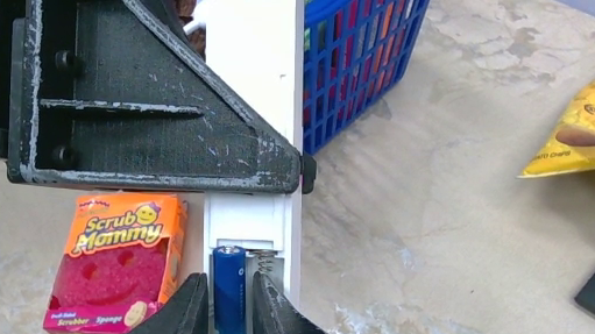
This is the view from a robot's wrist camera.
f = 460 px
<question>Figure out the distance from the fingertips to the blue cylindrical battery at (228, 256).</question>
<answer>It's 0.014 m.</answer>
